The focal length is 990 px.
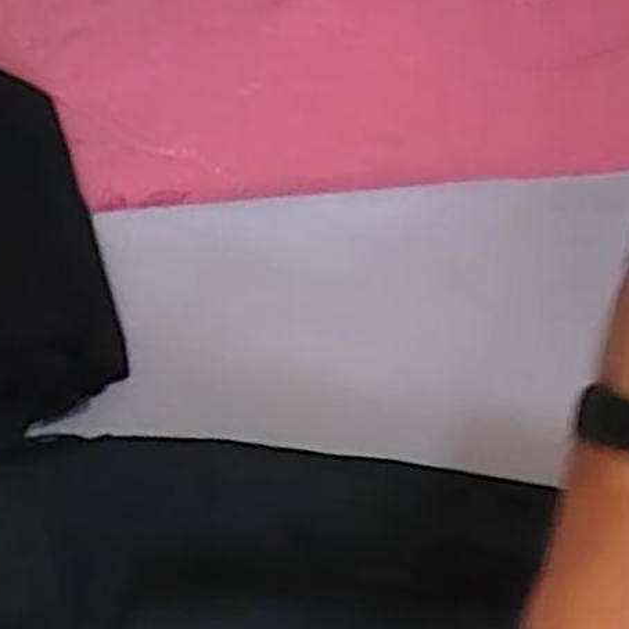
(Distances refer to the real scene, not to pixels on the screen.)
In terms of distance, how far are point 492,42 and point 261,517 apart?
43.2cm

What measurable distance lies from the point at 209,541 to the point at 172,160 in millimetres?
319

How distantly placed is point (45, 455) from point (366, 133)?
0.341m

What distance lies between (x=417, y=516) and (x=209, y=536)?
10.5 centimetres

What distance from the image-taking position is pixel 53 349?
1.943 feet

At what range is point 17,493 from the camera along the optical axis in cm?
50.8

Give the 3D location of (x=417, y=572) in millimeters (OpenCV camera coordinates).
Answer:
(52, 130, 481)

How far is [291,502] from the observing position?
49.9 cm

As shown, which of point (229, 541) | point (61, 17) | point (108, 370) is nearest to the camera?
point (229, 541)

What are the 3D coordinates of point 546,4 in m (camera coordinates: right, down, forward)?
(0.180, -0.234, 0.787)

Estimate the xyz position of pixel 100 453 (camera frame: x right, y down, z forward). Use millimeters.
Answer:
(-108, 72, 514)

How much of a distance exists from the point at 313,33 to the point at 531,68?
0.546ft

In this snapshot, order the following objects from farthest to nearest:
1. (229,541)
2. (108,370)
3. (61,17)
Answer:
1. (61,17)
2. (108,370)
3. (229,541)

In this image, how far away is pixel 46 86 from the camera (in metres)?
0.776

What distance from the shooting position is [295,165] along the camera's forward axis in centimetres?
71.9

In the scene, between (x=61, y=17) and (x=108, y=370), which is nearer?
(x=108, y=370)

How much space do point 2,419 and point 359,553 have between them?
225 mm

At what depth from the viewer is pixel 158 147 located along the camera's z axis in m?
0.730

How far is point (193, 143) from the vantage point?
0.730 meters

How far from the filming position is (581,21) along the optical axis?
772 millimetres

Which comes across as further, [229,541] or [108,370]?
[108,370]

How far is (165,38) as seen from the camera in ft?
2.628
